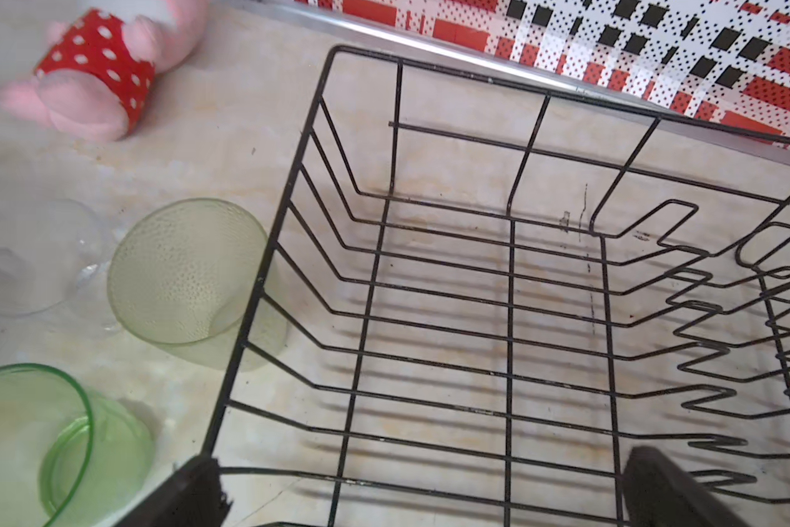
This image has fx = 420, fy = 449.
(1) Is there more horizontal room between the green cup seen at (22,457) and the left edge of the photo than between it and the right edge?
Solution: No.
(2) To move the dish rack seen at (567,285) farther from the frame's centre, would a left or right pan of the camera help?
Solution: Left.
